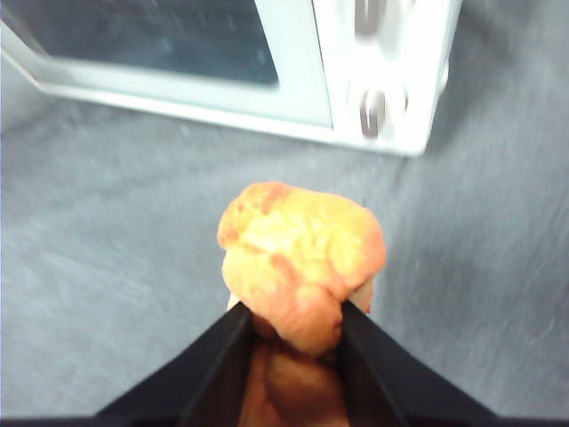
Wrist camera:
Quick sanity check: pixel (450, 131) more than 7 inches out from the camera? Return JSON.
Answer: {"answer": true}
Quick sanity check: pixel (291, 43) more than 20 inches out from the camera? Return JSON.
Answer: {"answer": false}
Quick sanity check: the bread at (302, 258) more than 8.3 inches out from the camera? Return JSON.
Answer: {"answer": false}
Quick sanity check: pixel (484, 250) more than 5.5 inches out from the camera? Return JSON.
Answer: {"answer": true}
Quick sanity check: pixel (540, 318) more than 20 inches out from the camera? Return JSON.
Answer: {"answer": false}
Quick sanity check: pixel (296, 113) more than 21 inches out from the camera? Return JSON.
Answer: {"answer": false}
